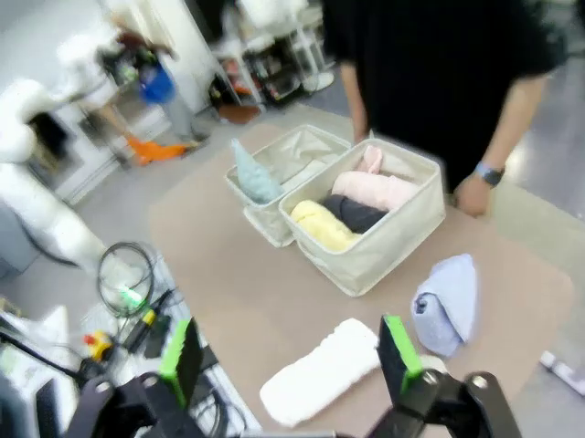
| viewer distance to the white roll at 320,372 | 49.1cm |
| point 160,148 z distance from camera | 353.9cm |
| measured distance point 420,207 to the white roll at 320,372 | 34.4cm |
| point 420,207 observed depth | 58.8cm |
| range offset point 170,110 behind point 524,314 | 252.5cm |
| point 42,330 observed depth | 96.8cm |
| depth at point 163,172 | 333.5cm |
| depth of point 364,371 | 49.1cm |
